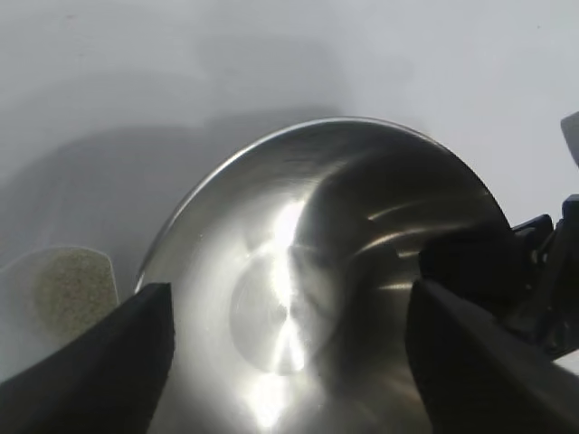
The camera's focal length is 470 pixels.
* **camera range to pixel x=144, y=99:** 30.9 cm
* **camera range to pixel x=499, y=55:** 39.0 cm
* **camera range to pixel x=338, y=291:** 29.2 cm
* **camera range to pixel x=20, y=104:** 28.8 cm
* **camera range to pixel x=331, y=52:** 34.8 cm
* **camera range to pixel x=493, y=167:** 38.0 cm
